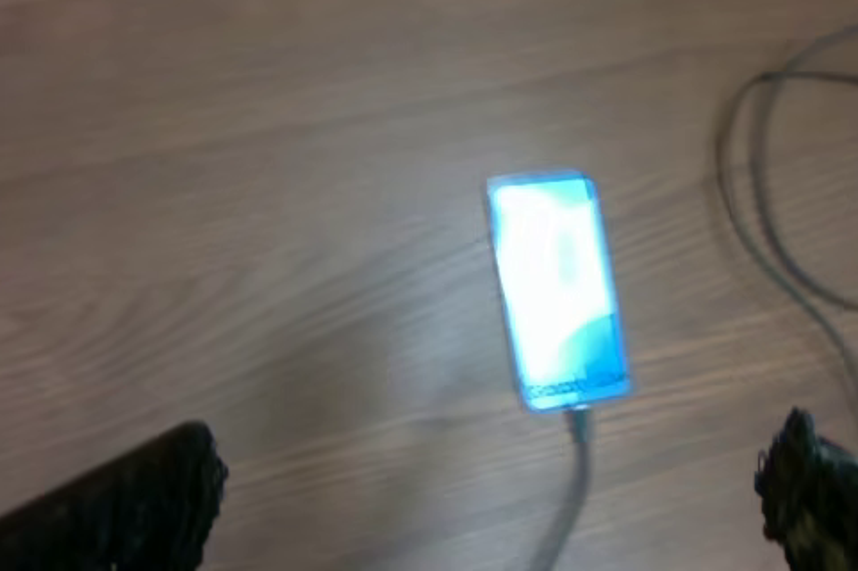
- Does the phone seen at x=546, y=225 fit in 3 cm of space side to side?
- no
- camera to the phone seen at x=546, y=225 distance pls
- Its depth is about 16.1 in.
